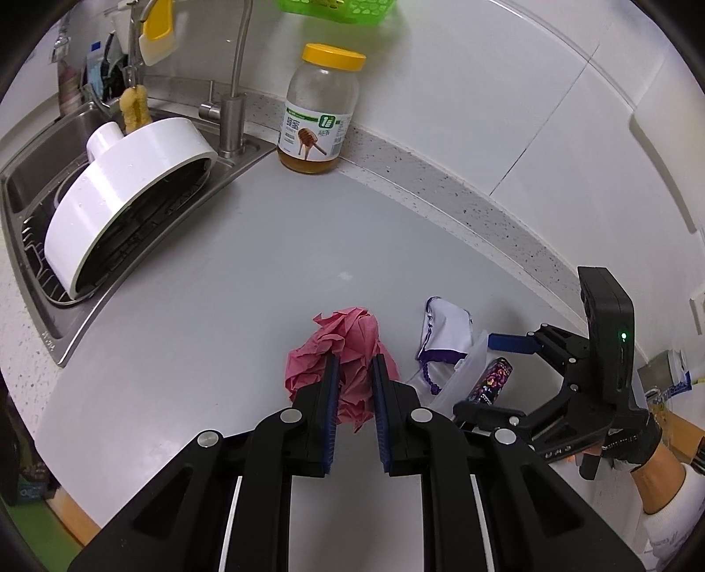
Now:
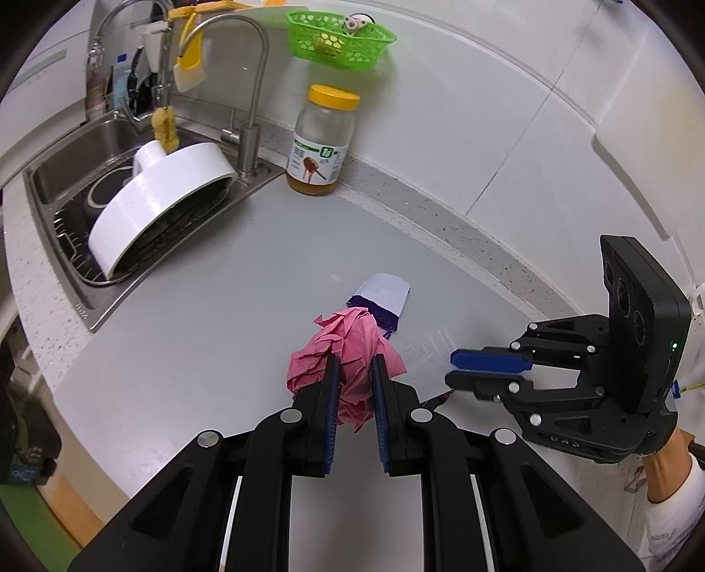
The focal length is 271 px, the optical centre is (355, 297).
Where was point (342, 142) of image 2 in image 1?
[345, 110]
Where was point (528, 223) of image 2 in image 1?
[559, 207]
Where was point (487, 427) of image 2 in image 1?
hidden
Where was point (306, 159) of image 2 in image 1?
[302, 131]
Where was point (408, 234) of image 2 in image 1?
[425, 217]
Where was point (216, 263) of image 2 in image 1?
[195, 268]
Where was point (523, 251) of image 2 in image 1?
[551, 238]
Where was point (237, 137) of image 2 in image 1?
[217, 112]
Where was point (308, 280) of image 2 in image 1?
[311, 281]
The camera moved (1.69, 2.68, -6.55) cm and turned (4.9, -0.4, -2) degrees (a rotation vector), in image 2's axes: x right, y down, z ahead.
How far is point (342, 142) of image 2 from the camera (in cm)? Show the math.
Match in image 1: (345, 110)
Lens distortion: too large to triangulate
Depth by eye ≈ 34.7 cm
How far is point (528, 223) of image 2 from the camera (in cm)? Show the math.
Match in image 1: (559, 207)
Lens distortion: too large to triangulate
Depth by eye ≈ 36.9 cm
